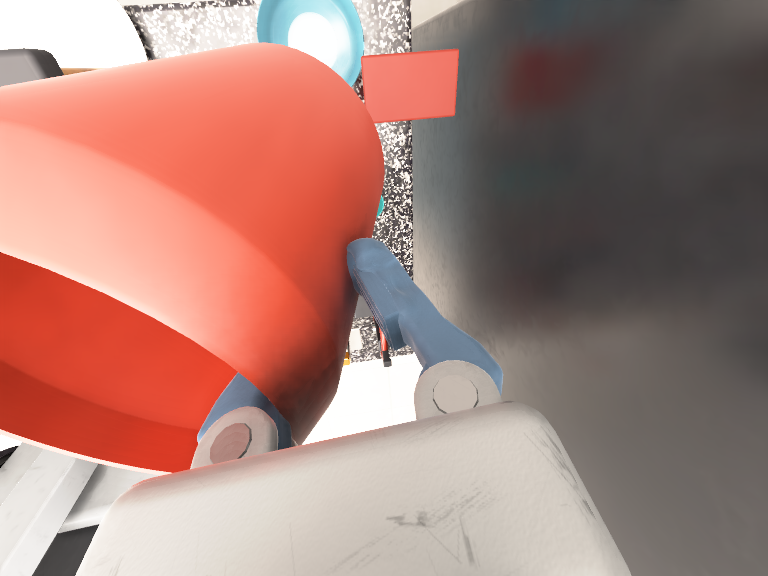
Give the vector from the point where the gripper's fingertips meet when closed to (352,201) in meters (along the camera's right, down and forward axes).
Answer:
(0.002, -0.027, 0.005)

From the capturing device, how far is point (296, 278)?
77 millimetres

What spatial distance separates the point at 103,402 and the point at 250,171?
0.138m

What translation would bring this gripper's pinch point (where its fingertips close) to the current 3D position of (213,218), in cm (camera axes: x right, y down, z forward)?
(-2.1, -0.6, -5.7)

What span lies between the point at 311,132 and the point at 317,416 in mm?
102

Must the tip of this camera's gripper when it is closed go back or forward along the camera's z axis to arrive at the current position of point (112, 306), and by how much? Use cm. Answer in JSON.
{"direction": "forward", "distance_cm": 3.5}

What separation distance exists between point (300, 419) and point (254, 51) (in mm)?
164

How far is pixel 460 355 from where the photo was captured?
0.240 feet

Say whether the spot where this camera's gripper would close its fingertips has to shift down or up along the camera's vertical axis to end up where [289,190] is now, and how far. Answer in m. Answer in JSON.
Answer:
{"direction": "up", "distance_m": 0.020}

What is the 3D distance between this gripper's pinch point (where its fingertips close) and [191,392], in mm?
112

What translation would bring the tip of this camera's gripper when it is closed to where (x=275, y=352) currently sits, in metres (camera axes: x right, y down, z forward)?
(-0.010, 0.024, -0.050)

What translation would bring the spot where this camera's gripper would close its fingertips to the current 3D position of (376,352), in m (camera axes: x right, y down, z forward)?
(-0.011, 0.232, 0.933)

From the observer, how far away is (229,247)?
65 millimetres

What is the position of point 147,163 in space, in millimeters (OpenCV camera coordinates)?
(-48, -25, 61)

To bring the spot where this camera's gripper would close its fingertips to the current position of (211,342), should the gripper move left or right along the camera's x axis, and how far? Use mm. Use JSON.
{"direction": "left", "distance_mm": 19}

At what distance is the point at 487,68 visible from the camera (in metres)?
0.475

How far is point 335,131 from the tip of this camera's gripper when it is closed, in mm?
62

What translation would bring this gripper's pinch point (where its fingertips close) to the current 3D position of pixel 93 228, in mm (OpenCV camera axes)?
(-35, -2, -69)

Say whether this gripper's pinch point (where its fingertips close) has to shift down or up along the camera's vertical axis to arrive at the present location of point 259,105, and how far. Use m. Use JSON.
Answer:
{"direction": "up", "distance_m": 0.052}

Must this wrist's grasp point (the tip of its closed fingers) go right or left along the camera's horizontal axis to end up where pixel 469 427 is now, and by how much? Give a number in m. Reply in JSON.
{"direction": "right", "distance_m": 0.028}
